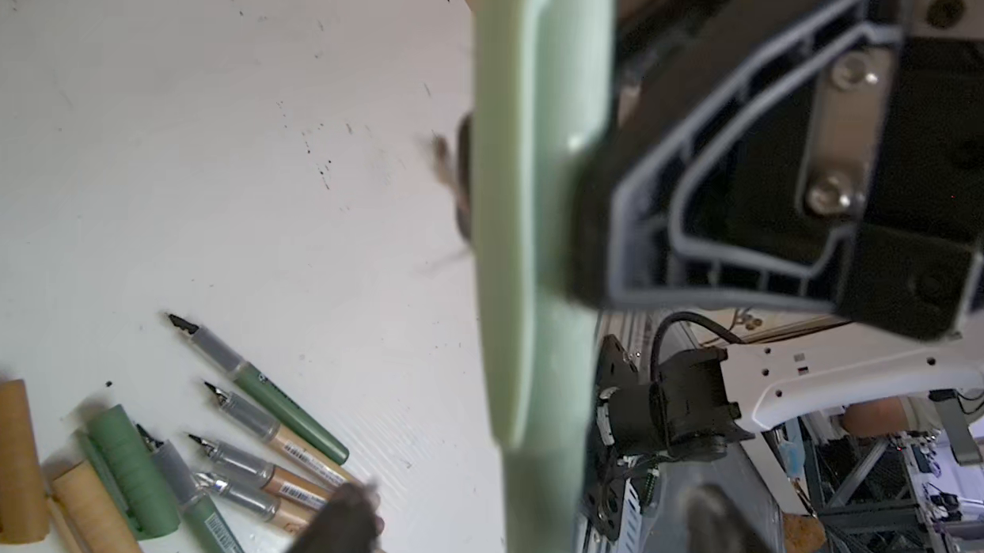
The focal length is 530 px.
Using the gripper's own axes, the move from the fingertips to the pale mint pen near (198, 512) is 15.2 cm to the left, 13.8 cm down and 10.1 cm forward.
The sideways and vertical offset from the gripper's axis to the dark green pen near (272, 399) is 13.8 cm to the left and 12.7 cm down.
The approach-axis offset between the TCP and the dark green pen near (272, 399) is 15.6 cm.
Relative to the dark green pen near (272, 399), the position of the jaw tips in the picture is lower.
